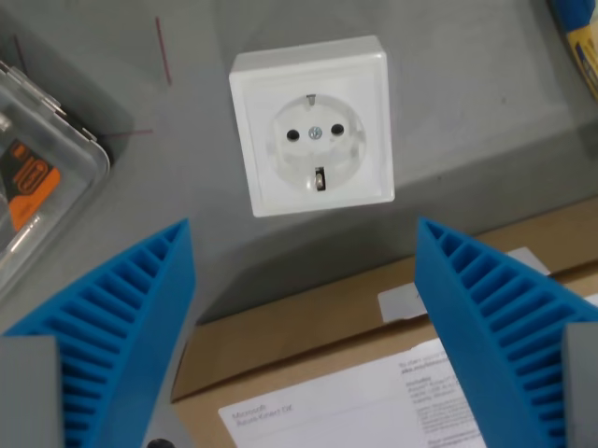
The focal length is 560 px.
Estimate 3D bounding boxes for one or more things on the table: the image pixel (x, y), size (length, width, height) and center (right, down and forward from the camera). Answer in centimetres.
white power socket: [313, 120], [6.1, 5.9, 5.0], [0.6, -4.4, 24.6] cm

